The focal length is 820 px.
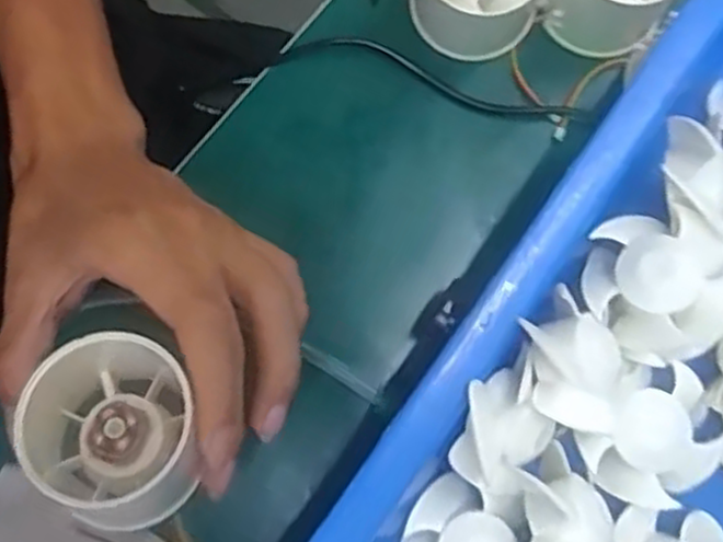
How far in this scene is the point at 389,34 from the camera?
35.6cm

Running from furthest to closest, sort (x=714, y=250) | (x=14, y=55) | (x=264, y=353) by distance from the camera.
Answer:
(x=14, y=55)
(x=264, y=353)
(x=714, y=250)

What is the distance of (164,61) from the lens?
51.6 cm

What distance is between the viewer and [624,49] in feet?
1.160

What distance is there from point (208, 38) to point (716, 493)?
0.416 metres

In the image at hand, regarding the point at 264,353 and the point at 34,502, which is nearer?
the point at 264,353

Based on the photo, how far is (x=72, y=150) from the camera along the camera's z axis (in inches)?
12.18

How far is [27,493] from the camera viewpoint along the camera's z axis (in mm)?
339

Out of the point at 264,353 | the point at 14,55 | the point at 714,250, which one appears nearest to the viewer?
the point at 714,250

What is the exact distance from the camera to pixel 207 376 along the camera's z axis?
25.6 centimetres

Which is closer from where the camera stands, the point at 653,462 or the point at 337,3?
the point at 653,462

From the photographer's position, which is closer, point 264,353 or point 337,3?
point 264,353

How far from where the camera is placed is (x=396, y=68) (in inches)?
13.99

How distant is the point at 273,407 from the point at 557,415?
100 millimetres

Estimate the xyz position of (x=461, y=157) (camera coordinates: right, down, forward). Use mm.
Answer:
(44, -51, 355)

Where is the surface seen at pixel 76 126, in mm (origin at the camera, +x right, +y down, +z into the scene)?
(-116, -59, 323)

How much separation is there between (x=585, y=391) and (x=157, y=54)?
1.259 ft

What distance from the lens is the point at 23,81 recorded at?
331 mm

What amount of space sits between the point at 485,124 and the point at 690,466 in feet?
0.530

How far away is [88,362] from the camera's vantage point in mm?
278

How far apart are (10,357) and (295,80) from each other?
167mm

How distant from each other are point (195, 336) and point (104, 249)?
0.151 feet

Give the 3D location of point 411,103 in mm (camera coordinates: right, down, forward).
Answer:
(22, -75, 356)
